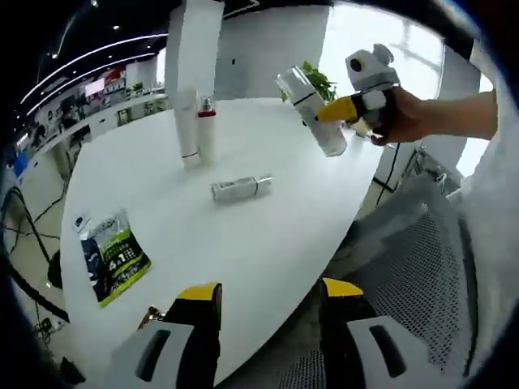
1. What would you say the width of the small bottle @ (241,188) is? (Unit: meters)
My estimate is 0.042 meters.
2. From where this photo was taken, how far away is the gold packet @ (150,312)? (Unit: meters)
0.139 meters from the camera.
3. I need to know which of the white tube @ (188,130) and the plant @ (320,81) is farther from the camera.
That's the plant.
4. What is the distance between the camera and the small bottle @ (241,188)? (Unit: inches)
It's roughly 11.8 inches from the lens.
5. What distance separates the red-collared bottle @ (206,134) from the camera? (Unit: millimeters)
Roughly 335 millimeters.
